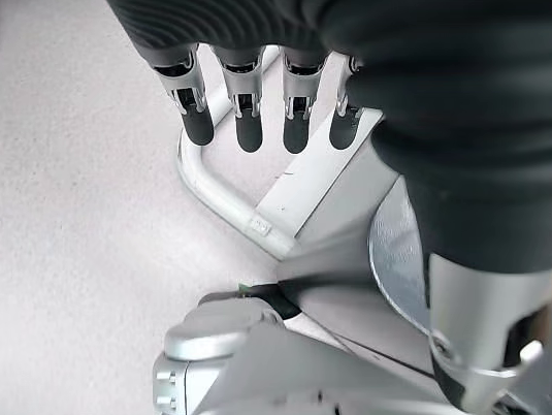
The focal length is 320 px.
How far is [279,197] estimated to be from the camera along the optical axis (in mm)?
704

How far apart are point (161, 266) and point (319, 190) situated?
366mm

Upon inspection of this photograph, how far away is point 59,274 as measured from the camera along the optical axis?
0.626 m

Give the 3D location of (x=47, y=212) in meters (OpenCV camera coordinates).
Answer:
(-0.438, 0.011, 0.650)

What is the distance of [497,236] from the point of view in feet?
0.195

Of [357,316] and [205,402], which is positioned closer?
[205,402]

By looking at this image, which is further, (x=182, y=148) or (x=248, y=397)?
(x=182, y=148)

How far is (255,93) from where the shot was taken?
0.584 feet

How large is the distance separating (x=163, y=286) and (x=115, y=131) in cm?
33.2

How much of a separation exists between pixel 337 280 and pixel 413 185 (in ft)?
0.660

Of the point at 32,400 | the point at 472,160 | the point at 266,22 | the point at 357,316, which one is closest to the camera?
the point at 472,160

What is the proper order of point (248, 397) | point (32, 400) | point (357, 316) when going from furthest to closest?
point (32, 400)
point (357, 316)
point (248, 397)

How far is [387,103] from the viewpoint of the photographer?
6.2cm

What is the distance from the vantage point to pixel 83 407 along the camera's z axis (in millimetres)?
577

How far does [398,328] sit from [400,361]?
0.061 metres

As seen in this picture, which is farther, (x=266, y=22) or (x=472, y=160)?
(x=266, y=22)

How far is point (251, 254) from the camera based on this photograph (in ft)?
2.187

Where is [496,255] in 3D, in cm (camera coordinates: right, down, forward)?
(4.4, 0.9, 6.1)

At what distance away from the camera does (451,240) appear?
66mm

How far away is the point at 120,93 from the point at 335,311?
0.647 metres

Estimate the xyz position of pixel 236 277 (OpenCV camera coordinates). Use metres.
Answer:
(-0.080, 0.143, 0.653)

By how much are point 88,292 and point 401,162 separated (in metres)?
0.697

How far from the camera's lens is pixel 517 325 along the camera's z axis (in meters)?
0.068
